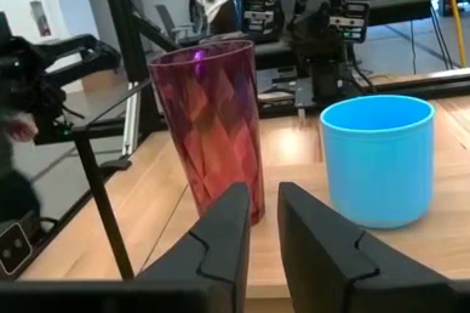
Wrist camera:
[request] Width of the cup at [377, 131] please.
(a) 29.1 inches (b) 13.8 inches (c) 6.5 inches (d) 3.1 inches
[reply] (d) 3.1 inches
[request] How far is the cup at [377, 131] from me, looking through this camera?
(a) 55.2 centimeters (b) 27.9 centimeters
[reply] (b) 27.9 centimeters
